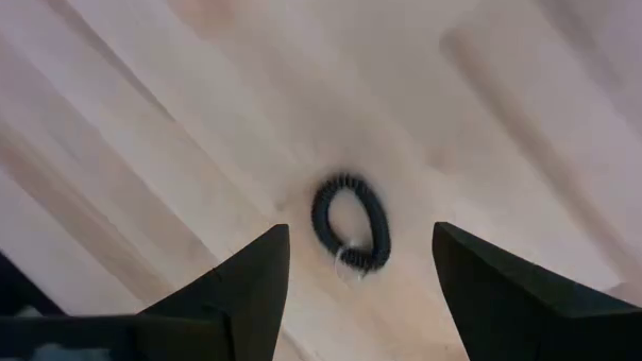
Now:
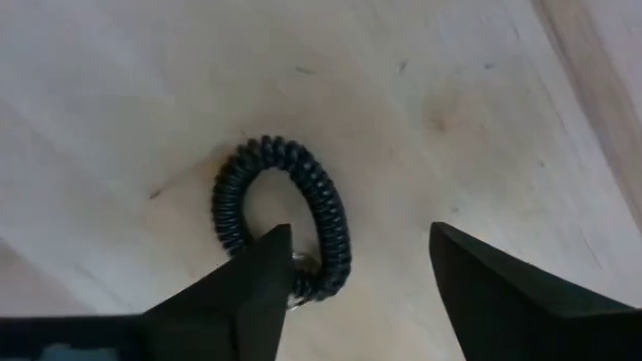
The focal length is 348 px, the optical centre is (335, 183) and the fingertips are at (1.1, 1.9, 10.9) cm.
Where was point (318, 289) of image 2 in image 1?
[372, 262]
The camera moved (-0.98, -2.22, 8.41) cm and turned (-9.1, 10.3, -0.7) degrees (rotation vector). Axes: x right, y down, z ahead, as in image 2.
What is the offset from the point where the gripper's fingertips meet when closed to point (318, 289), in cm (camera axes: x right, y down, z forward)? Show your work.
Same point in image 1: (372, 262)
Lens distortion: small
With the camera's turn undone = (372, 262) rotated by (9.1, -10.3, 0.7) degrees = (308, 205)
Shift in y = 205 - 289 = -84 px
Pixels from centre = 205 - 183 = 22 px
Depth = (focal length × move down - pixels from centre × move ahead) / shift = (348 × (-2.22) - 22 × 8.41) / (-84) = (-772.56 - 185.02) / (-84) = -957.58 / (-84) = 11.4 cm
Right of the camera = (x - centre x) × depth / focal length = (318 - 335) × 11.4 / 348 = -0.6 cm
Down from the camera = (y - centre y) × depth / focal length = (289 - 183) × 11.4 / 348 = 3.5 cm
Offset = (right, down, depth) - fingertips = (-0.6, 3.5, 11.4) - (1.1, 1.9, 10.9) = (-1.7, 1.6, 0.5) cm
Is that point where the fingertips would close? maybe
